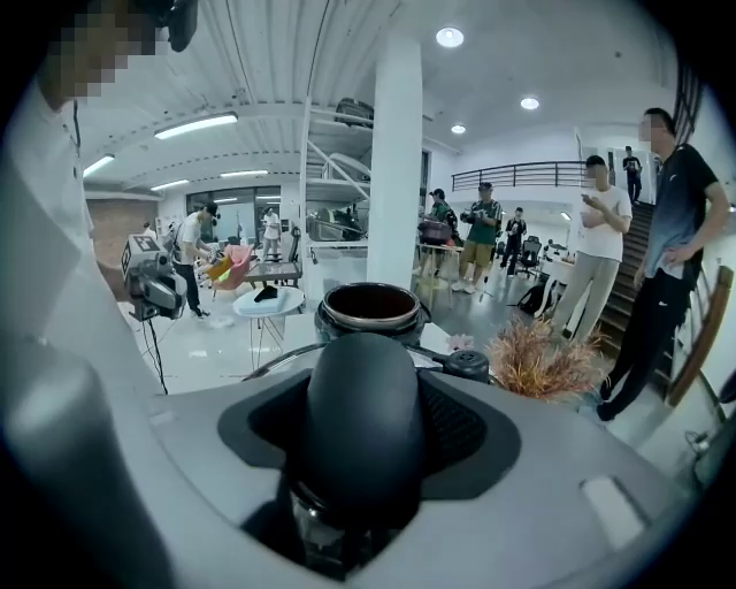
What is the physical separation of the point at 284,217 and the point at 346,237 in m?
4.622

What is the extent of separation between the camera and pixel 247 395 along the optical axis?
64 millimetres

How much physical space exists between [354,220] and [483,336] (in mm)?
1581

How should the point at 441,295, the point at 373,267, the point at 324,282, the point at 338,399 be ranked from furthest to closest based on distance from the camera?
1. the point at 441,295
2. the point at 324,282
3. the point at 373,267
4. the point at 338,399

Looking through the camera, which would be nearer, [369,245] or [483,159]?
[369,245]

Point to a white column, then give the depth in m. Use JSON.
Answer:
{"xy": [393, 173], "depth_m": 0.911}

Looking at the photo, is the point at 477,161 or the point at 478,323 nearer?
the point at 478,323

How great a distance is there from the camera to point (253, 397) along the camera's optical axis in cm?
6.4

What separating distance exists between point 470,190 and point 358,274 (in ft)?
22.873

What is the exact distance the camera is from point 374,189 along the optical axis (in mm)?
1039

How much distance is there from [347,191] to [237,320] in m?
2.055

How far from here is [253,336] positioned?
170.4 cm

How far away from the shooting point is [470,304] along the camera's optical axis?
2.155 m

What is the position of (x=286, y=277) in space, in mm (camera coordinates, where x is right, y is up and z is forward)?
(-891, 123, 1816)

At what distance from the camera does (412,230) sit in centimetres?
107.4

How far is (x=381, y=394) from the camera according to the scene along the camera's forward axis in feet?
0.284

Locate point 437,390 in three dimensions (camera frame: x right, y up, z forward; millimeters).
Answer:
(38, -56, 84)

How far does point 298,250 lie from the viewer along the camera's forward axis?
105.91 inches
